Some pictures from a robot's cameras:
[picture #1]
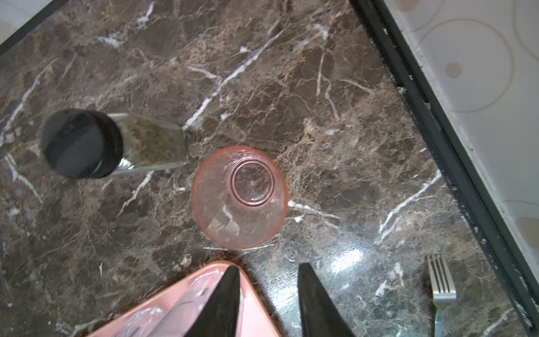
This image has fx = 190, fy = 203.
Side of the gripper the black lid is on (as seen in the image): left
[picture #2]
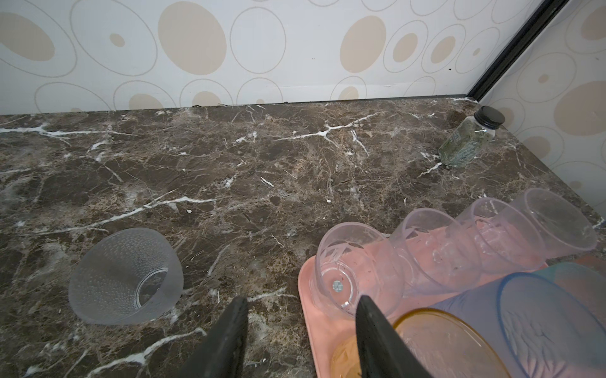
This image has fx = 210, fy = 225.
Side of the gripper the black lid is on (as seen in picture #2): right
